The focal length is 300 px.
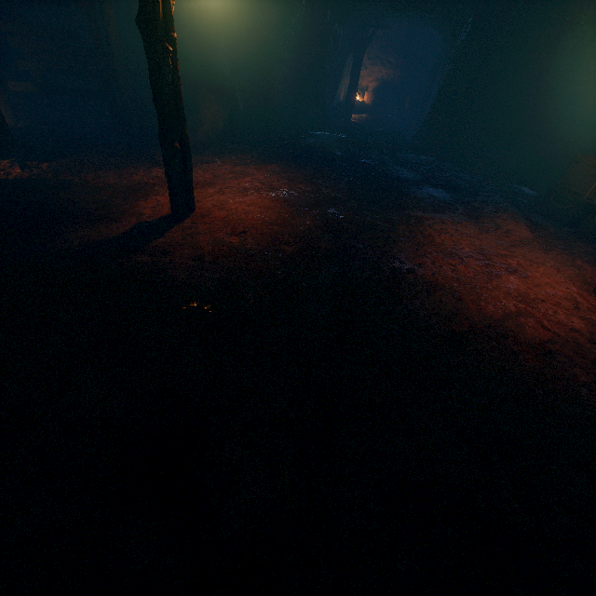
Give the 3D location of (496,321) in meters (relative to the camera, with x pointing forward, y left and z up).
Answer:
(5.00, -3.34, -0.40)

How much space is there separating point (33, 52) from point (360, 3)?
11216mm

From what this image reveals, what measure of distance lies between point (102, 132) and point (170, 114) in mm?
6781

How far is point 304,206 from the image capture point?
7.38 metres

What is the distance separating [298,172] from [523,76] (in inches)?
361

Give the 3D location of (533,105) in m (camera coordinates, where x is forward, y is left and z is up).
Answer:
(10.96, -8.65, 7.07)

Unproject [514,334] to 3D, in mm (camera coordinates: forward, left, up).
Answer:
(4789, -3480, -591)

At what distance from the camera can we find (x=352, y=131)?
591 inches

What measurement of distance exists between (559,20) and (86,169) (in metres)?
14.3

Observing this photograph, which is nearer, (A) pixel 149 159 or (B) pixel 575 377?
(B) pixel 575 377

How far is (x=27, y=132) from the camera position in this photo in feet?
28.6

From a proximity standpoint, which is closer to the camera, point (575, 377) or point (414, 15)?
point (575, 377)

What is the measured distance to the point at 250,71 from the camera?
37.9 ft

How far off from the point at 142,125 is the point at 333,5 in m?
8.93

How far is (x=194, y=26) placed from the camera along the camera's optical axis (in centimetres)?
950

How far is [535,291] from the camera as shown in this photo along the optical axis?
5758 millimetres

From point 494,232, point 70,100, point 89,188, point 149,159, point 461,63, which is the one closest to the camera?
point 89,188

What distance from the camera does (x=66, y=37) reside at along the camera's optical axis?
8250mm

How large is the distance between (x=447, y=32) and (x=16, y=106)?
54.5 ft

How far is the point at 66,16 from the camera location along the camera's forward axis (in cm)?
924

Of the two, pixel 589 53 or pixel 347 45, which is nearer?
pixel 589 53

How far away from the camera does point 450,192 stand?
9727 mm

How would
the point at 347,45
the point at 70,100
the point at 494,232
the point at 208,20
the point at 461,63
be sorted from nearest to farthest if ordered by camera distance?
1. the point at 494,232
2. the point at 208,20
3. the point at 70,100
4. the point at 461,63
5. the point at 347,45
